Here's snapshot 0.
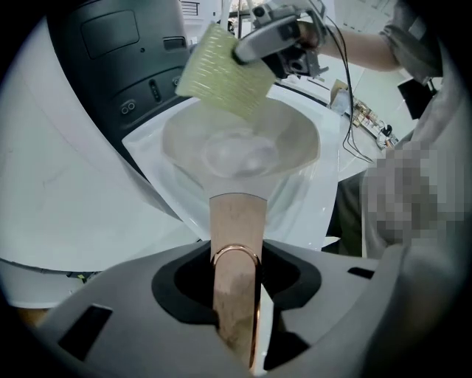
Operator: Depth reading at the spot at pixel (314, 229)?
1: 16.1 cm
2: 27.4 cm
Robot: 1
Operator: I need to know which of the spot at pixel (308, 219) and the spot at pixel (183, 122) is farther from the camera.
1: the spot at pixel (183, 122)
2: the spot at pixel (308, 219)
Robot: 1
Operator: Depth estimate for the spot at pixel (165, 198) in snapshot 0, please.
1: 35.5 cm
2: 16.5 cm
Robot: 2
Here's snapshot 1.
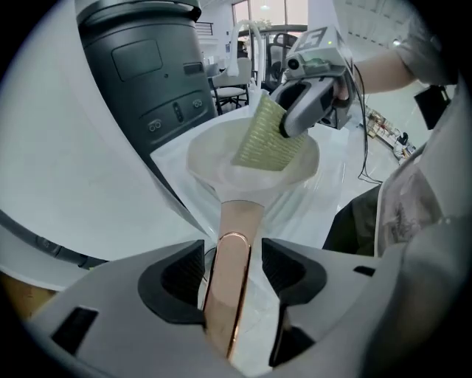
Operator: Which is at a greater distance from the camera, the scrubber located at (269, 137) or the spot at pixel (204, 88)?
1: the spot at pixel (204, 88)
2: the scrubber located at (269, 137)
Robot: 1
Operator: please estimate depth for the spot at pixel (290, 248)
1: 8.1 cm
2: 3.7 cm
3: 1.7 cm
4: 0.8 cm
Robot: 1
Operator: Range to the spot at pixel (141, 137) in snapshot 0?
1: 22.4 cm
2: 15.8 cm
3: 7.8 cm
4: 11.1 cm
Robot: 1
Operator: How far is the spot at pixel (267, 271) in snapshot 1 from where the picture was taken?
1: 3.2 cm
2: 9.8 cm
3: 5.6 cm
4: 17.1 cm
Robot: 2
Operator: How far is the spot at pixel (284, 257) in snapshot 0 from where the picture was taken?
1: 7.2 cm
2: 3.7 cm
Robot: 1
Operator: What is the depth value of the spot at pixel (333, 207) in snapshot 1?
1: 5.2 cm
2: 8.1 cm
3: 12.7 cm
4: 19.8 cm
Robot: 4
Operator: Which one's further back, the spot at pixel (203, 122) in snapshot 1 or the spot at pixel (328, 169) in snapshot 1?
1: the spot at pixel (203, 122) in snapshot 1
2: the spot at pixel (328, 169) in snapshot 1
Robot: 1
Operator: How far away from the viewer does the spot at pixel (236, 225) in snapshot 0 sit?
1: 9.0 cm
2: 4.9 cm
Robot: 1
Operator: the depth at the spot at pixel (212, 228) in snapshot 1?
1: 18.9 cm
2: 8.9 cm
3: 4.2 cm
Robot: 1
